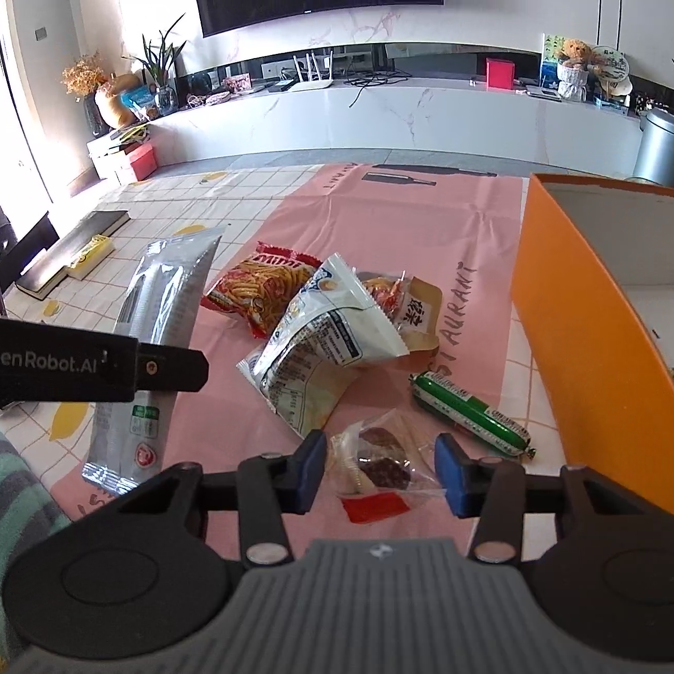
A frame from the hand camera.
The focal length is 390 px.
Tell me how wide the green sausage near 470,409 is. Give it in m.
Maybe 0.020 m.

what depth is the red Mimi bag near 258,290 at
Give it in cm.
It's roughly 28.4 cm from the lens.

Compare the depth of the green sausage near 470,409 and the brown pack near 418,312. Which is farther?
The brown pack is deeper.

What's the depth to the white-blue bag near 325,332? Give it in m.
Estimated at 0.232 m.

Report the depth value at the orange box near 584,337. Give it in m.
It's about 0.196 m away.

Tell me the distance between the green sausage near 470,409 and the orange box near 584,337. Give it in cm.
Somewhere around 8.1 cm.

